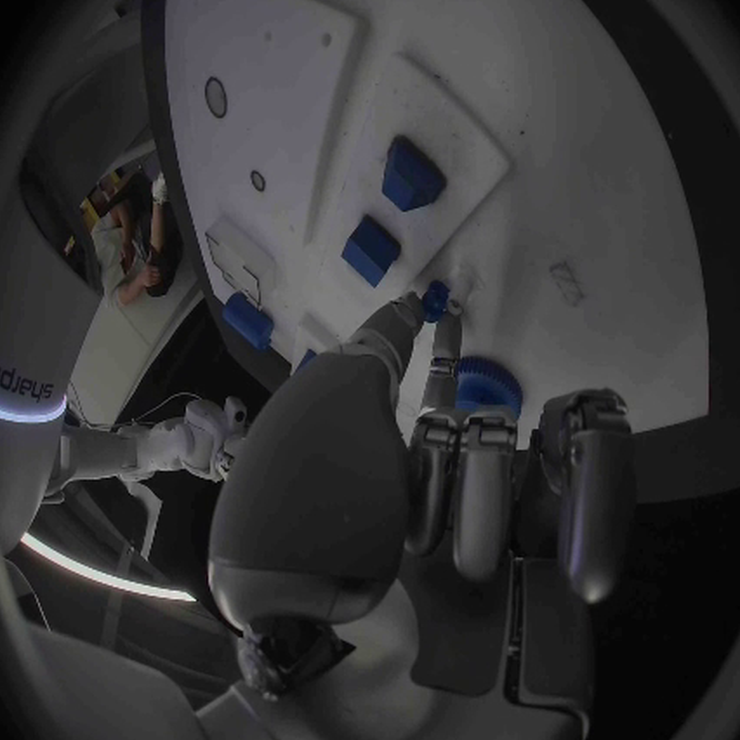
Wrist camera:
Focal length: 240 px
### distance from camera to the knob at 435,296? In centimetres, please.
around 11.6 centimetres

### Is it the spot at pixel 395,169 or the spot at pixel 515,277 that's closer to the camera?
the spot at pixel 395,169

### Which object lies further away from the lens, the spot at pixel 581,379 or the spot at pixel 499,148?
the spot at pixel 581,379

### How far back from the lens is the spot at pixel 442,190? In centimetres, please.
around 8.0 centimetres

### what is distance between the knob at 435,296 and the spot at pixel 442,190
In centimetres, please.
around 4.5 centimetres

